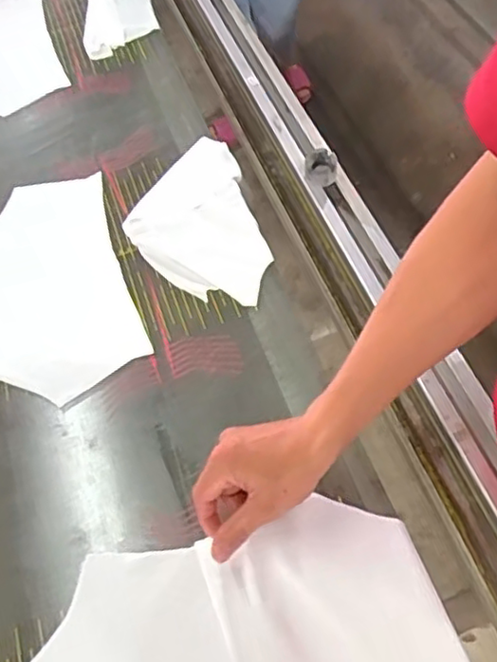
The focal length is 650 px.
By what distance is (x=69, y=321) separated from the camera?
28.44 inches

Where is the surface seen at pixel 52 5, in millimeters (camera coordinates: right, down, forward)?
(-320, -532, 1021)

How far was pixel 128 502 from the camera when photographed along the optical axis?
615 mm

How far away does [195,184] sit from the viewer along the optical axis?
0.794 m

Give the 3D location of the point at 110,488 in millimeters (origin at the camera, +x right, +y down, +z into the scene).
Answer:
(-128, 145, 621)

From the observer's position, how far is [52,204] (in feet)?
2.636

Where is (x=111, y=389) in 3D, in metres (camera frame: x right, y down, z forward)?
(-0.141, 0.059, 0.676)

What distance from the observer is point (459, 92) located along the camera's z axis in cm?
196.0

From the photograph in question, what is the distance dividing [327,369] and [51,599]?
3.236 ft

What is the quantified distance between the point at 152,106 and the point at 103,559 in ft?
2.006

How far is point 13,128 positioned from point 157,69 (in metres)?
0.233

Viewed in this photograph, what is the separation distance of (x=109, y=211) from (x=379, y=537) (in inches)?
18.97

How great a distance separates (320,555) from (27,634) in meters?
0.252

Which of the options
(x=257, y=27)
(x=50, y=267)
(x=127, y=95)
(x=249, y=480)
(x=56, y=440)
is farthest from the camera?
(x=257, y=27)

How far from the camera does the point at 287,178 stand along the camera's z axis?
798 mm

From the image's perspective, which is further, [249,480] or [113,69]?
[113,69]

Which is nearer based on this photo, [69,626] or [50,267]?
[69,626]

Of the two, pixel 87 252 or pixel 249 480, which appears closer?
pixel 249 480

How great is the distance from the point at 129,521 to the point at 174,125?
53.1cm

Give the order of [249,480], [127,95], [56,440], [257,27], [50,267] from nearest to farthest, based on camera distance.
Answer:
[249,480], [56,440], [50,267], [127,95], [257,27]

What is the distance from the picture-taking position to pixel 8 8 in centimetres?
103.5

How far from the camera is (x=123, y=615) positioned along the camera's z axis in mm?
559

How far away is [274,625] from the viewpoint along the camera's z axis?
1.830 feet
